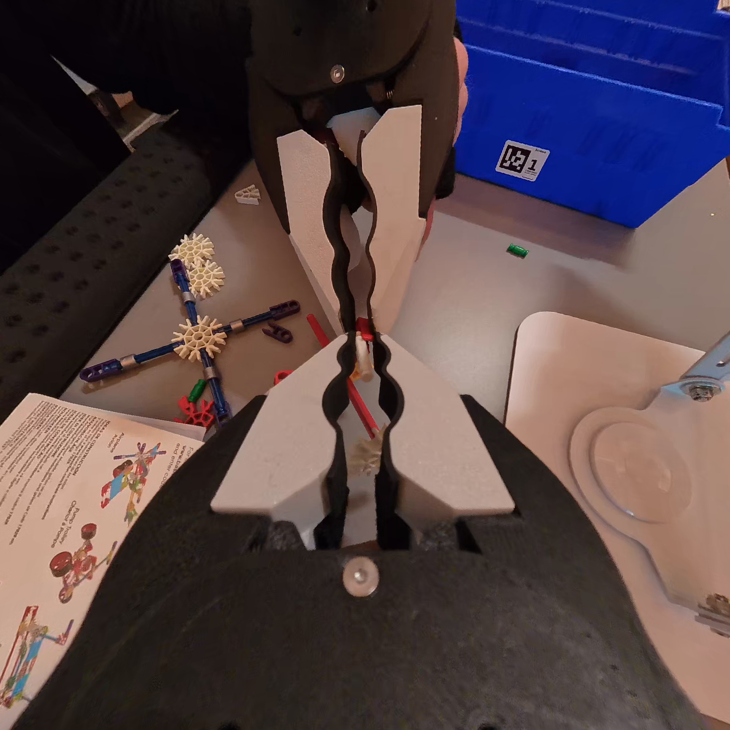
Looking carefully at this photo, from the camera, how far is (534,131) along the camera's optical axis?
26.7 cm

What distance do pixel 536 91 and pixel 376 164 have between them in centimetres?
21.5

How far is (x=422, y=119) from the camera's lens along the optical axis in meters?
0.120

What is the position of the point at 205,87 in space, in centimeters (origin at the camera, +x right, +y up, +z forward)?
(-14.4, 25.1, 27.7)

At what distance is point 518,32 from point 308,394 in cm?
51.1

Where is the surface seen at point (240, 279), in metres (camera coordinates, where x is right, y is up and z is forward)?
(-0.109, 0.075, 0.268)

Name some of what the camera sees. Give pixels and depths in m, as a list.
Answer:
- red rod (359, 407): 0.210 m
- blue bin (592, 99): 0.230 m

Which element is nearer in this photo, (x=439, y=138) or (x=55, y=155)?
(x=439, y=138)

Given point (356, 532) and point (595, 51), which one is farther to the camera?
point (595, 51)

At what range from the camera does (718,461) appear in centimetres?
20.8

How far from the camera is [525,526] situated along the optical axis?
0.199ft

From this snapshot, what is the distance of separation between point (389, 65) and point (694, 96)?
0.411 meters

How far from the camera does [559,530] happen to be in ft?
0.197

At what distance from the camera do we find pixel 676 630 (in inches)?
6.71

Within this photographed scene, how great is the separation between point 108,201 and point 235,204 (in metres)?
0.105

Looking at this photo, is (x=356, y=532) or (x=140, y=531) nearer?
(x=140, y=531)

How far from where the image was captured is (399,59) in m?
0.115

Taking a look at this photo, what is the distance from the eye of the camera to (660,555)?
0.182 m
